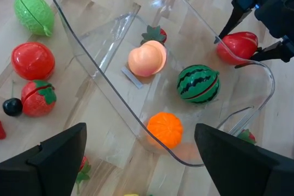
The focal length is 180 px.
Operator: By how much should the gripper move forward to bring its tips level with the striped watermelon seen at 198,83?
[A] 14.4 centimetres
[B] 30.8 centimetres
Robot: [A]
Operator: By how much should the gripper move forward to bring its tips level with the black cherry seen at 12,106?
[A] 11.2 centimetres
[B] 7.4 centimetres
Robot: [A]
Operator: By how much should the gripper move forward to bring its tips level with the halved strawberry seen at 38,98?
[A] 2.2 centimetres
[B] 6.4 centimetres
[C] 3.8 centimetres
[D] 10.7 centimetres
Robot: [D]
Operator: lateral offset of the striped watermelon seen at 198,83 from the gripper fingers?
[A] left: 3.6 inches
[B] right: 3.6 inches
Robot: [B]
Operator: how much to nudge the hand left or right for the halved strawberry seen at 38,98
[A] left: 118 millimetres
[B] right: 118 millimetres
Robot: [A]
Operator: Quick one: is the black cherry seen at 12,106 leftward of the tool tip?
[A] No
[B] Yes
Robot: [B]
